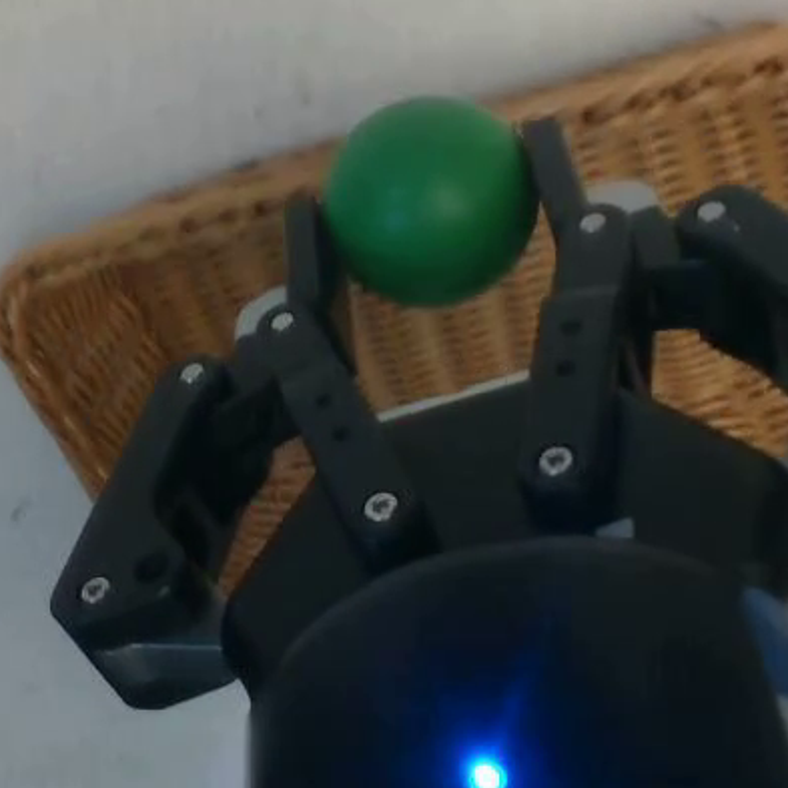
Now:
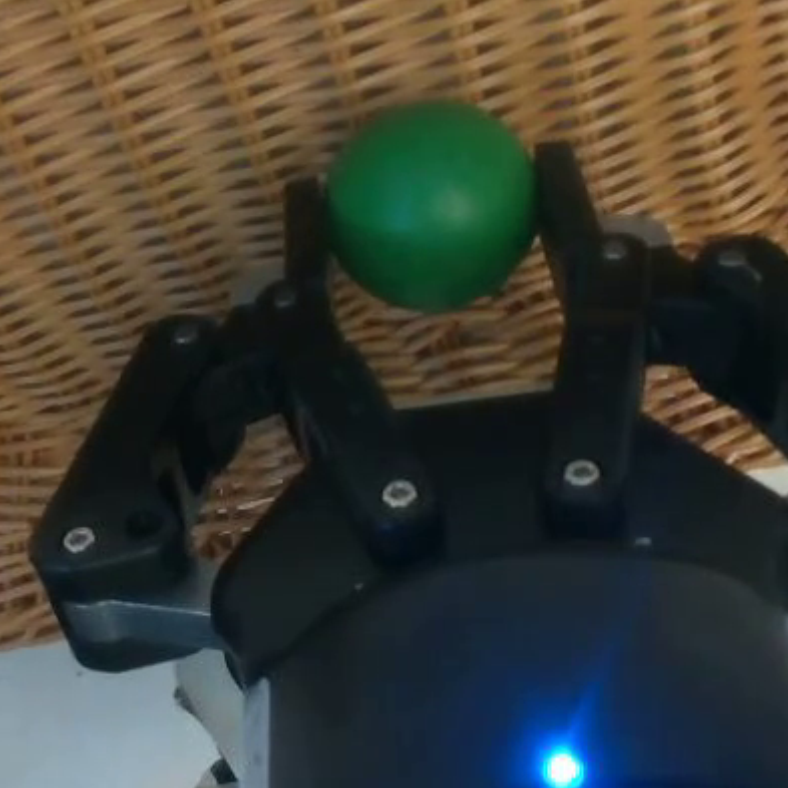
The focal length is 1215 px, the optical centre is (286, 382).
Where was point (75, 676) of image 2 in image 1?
hidden
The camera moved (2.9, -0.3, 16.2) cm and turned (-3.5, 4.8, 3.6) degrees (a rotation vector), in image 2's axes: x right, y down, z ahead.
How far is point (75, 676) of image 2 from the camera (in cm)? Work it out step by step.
In image 1: hidden, so can't triangulate
Depth ≈ 43.8 cm
